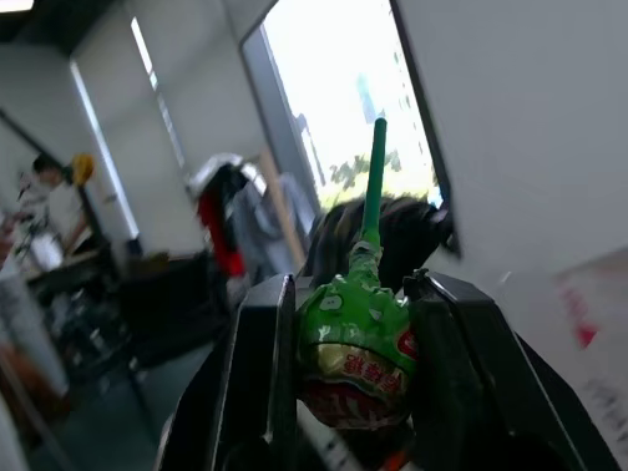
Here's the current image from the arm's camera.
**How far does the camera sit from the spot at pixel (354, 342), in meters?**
0.077 m

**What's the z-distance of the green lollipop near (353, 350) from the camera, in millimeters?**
76 mm

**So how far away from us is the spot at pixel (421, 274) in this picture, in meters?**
0.095 m

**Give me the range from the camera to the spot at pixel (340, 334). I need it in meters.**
0.078 m

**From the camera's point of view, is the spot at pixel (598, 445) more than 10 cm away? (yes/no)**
no

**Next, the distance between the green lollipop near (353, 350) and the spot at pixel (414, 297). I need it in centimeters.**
2.5 cm

